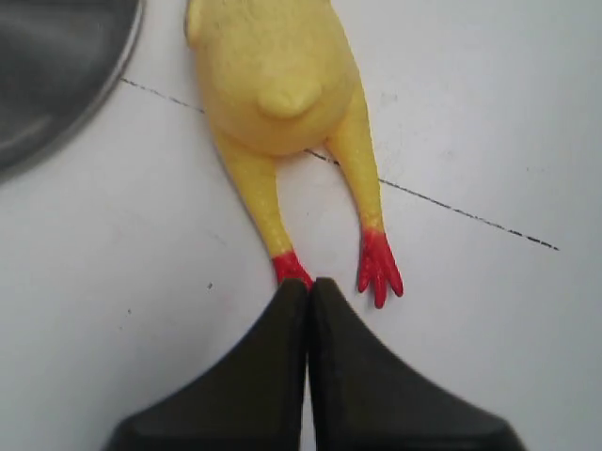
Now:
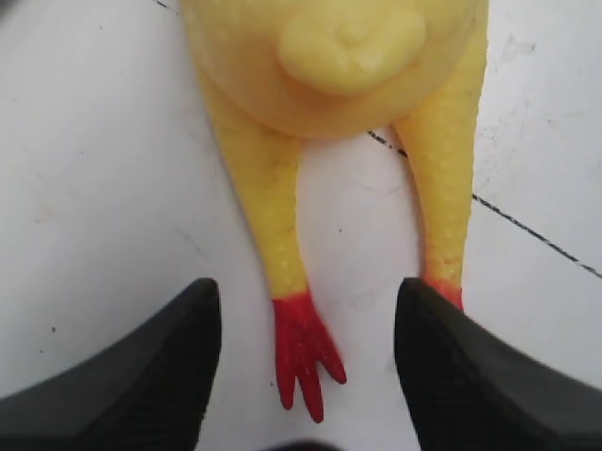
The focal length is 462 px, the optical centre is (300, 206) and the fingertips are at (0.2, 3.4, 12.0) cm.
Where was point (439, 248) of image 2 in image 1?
[366, 209]
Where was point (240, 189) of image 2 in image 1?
[243, 193]
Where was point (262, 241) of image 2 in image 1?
[261, 222]
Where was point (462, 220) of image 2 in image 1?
[375, 190]
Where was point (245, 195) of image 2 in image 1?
[247, 196]
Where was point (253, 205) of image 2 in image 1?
[252, 200]
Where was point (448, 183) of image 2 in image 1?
[361, 170]
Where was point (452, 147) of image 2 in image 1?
[359, 150]
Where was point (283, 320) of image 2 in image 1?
[280, 269]
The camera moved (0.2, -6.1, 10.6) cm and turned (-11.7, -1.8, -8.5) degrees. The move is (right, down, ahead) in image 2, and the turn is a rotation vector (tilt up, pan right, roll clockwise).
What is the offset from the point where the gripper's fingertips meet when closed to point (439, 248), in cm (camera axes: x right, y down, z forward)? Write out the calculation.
Same point in image 1: (366, 209)
Lens distortion: small
Corrected for the turn = (366, 209) rotated by (11.7, 1.8, 8.5) degrees = (388, 125)
Disparity in y = 125 - 248 = -123 px
Pixels from centre = 125 - 206 = -81 px
Depth = (focal length * move down - pixels from centre * move ahead) / disparity = (462 * (-6.1) - (-81) * 10.6) / (-123) = (-2818.2 - (-858.6)) / (-123) = -1959.6 / (-123) = 15.9 cm
Right of the camera = (x - centre x) * depth / focal length = (439 - 300) * 15.9 / 462 = 4.8 cm
Down from the camera = (y - centre y) * depth / focal length = (248 - 206) * 15.9 / 462 = 1.4 cm
Offset = (right, down, depth) - fingertips = (4.8, 1.4, 15.9) - (0.2, 3.4, 12.0) = (4.6, -2.0, 3.9) cm
Between the fingers? no
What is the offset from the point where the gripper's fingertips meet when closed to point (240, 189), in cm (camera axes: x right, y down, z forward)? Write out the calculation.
Same point in image 1: (243, 193)
Lens distortion: small
Corrected for the turn = (243, 193) rotated by (11.7, 1.8, 8.5) degrees = (266, 90)
Disparity in y = 90 - 189 = -99 px
Pixels from centre = 90 - 206 = -116 px
Depth = (focal length * move down - pixels from centre * move ahead) / disparity = (462 * (-6.1) - (-116) * 10.6) / (-99) = (-2818.2 - (-1229.6)) / (-99) = -1588.6 / (-99) = 16.0 cm
Right of the camera = (x - centre x) * depth / focal length = (240 - 300) * 16.0 / 462 = -2.1 cm
Down from the camera = (y - centre y) * depth / focal length = (189 - 206) * 16.0 / 462 = -0.6 cm
Offset = (right, down, depth) - fingertips = (-2.1, -0.6, 16.0) - (0.2, 3.4, 12.0) = (-2.3, -4.0, 4.0) cm
Between the fingers? no
